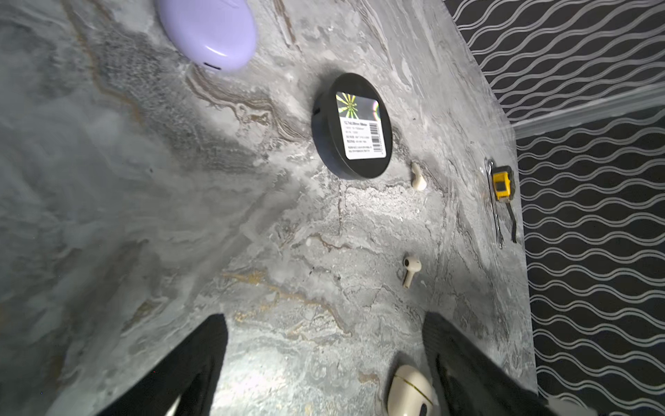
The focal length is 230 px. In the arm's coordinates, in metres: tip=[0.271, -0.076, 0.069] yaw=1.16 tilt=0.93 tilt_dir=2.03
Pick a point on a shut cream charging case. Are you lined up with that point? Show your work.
Shut cream charging case: at (410, 392)
Spot straight below the gripper: (260, 301)
Gap right in the picture ~ 0.135 m
Gap up in the picture ~ -0.085 m
Picture right, in the arm's axes = (cos(yaw), sin(yaw)) = (cos(1.16), sin(1.16)) = (0.399, 0.917)
Picture up, in the arm's axes = (-sin(yaw), cos(yaw)) = (-0.917, 0.399)
Move = gap right * picture right + gap up * picture up = 0.135 * (0.399, 0.917) + (-0.085) * (-0.917, 0.399) = (0.132, 0.090) m
Target = tip + move = (0.271, -0.076) + (0.132, 0.090) = (0.403, 0.014) m
Length of the move = sqrt(0.132**2 + 0.090**2) = 0.160 m
Lined up (within 0.02 m)? 0.160 >= 0.02, so no
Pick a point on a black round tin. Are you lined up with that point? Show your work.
Black round tin: at (351, 126)
Spot straight below the gripper: (260, 301)
Gap right in the picture ~ 0.057 m
Gap up in the picture ~ 0.117 m
Picture right, in the arm's axes = (cos(yaw), sin(yaw)) = (cos(1.16), sin(1.16)) = (0.399, 0.917)
Picture up, in the arm's axes = (-sin(yaw), cos(yaw)) = (-0.917, 0.399)
Move = gap right * picture right + gap up * picture up = 0.057 * (0.399, 0.917) + 0.117 * (-0.917, 0.399) = (-0.085, 0.099) m
Target = tip + move = (0.271, -0.076) + (-0.085, 0.099) = (0.186, 0.023) m
Length of the move = sqrt((-0.085)**2 + 0.099**2) = 0.130 m
Lined up (within 0.02 m)? 0.130 >= 0.02, so no
